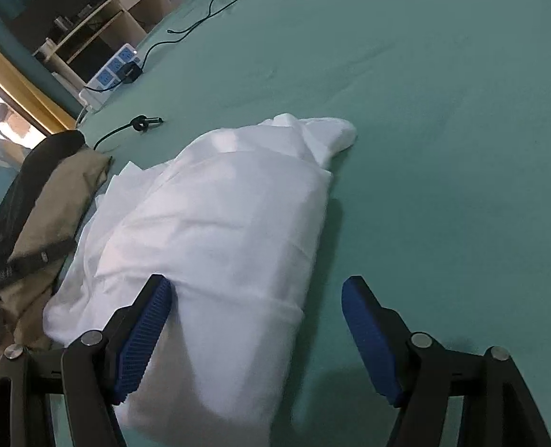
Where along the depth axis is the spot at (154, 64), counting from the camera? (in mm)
536 millimeters
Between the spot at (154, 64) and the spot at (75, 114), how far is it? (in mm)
1056 millimeters
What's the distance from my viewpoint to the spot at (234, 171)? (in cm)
15.2 centimeters
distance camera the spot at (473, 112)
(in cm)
16.5 centimeters
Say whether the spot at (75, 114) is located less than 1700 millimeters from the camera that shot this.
yes
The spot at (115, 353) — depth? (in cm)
7.0 centimeters
